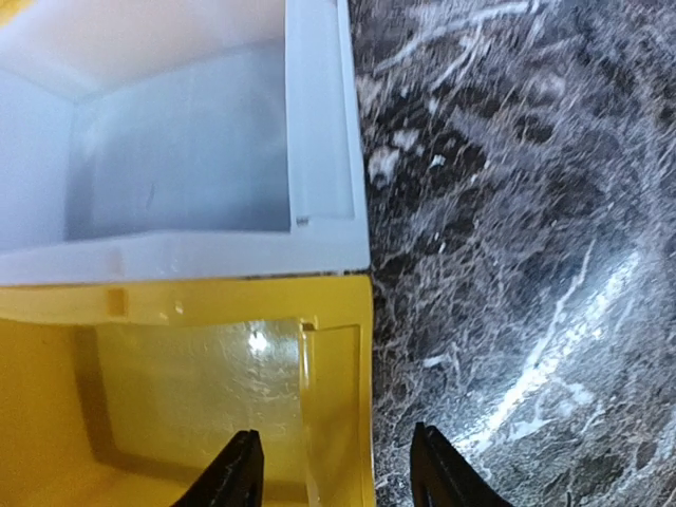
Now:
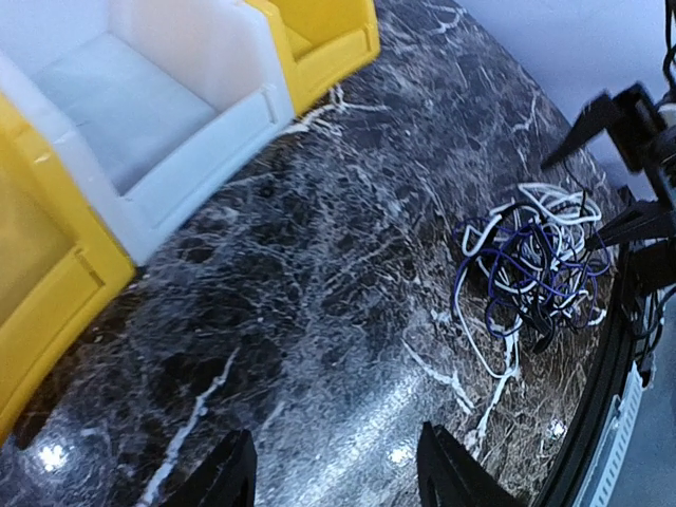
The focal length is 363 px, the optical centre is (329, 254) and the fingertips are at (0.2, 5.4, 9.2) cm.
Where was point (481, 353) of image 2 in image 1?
out of view
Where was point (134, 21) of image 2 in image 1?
out of view
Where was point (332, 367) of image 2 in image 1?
[670, 258]
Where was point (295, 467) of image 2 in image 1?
[636, 370]
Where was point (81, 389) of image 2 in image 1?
[426, 311]
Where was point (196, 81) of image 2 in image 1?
out of view
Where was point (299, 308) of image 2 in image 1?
[642, 191]
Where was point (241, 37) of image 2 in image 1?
out of view
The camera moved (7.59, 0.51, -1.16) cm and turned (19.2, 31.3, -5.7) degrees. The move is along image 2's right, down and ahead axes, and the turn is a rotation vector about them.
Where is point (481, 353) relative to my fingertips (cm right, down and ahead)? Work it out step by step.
Match in image 1: out of view, so can't triangulate
Depth ≈ 22.9 cm
Right of the camera ≈ 10.5 cm
Down from the camera ≈ 6.8 cm
From the fingertips = (right, down, depth) - fingertips = (10.5, 6.8, 22.9) - (0.2, 5.4, 9.2) = (10.3, 1.4, 13.7) cm
Between the fingers? no
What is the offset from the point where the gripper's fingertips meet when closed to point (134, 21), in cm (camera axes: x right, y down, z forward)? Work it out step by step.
Match in image 1: out of view, so can't triangulate
Depth ≈ 18.4 cm
Right of the camera ≈ -13.1 cm
Down from the camera ≈ -15.7 cm
From the fingertips = (right, down, depth) - fingertips = (-13.1, -15.7, 18.4) - (0.2, 5.4, 9.2) = (-13.3, -21.1, 9.2) cm
Between the fingers? no
